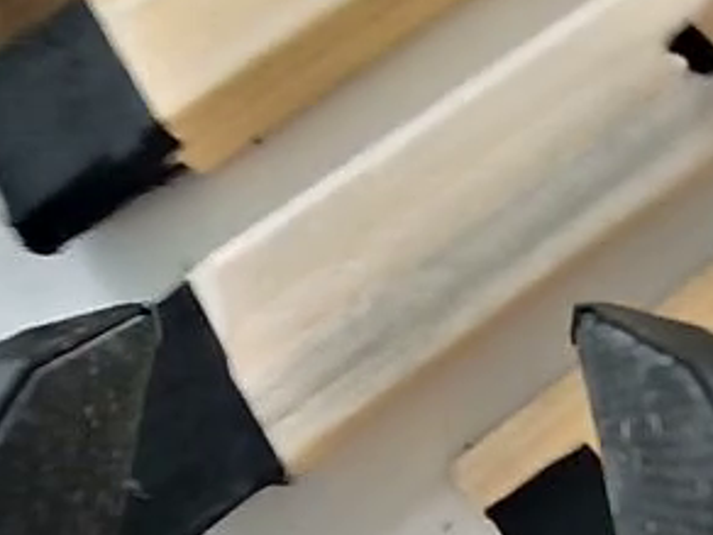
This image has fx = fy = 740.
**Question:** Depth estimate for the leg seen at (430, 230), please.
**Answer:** 11.6 centimeters or so.

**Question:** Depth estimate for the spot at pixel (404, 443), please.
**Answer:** 12.4 centimeters or so.

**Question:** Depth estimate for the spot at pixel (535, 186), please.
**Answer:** 11.6 centimeters or so.

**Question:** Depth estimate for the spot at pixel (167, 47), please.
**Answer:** 12.8 centimeters or so.

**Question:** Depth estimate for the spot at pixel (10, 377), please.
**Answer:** 7.1 centimeters or so.

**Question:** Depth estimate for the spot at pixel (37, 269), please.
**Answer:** 13.9 centimeters or so.

